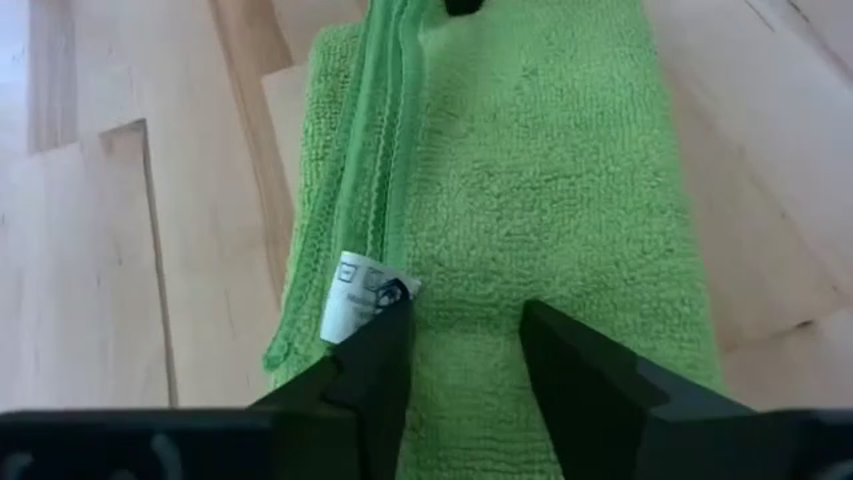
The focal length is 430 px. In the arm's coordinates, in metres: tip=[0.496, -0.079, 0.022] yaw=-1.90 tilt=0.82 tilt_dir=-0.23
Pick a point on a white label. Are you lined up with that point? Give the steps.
White label: at (353, 296)
Going straight down, the gripper lands at: (470, 319)
Gap right in the image ≈ -0.025 m
Gap up in the image ≈ 0.001 m
Image right, in the arm's axes = (cos(yaw), sin(yaw)) = (cos(-1.90), sin(-1.90)) = (-0.323, -0.946)
Image up, in the arm's axes = (-sin(yaw), cos(yaw)) = (0.946, -0.323)
Move = gap right × image right + gap up × image up = -0.025 × (-0.323, -0.946) + 0.001 × (0.946, -0.323) = (0.009, 0.023) m
Target = tip + move = (0.496, -0.079) + (0.009, 0.023) = (0.505, -0.056) m
Length of the move = √(0.009² + 0.023²) = 0.025 m
Lined up (within 0.02 m)? 0.025 ≥ 0.02, so no
